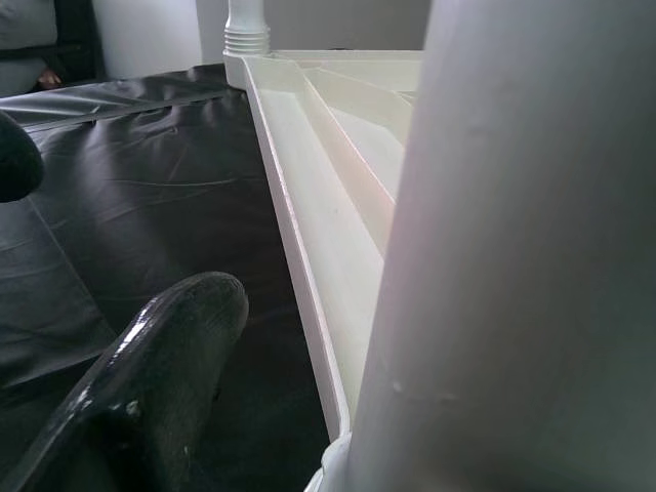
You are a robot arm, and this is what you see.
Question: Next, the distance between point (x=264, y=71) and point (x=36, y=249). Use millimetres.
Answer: roughly 262 millimetres

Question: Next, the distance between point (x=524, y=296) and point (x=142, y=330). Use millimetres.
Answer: roughly 61 millimetres

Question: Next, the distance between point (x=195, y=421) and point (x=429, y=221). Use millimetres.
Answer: roughly 54 millimetres

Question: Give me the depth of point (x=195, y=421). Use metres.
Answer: It's roughly 0.068 metres from the lens.

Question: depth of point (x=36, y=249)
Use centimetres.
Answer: Estimated at 23.3 centimetres.

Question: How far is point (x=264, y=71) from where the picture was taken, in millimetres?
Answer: It's 403 millimetres away.

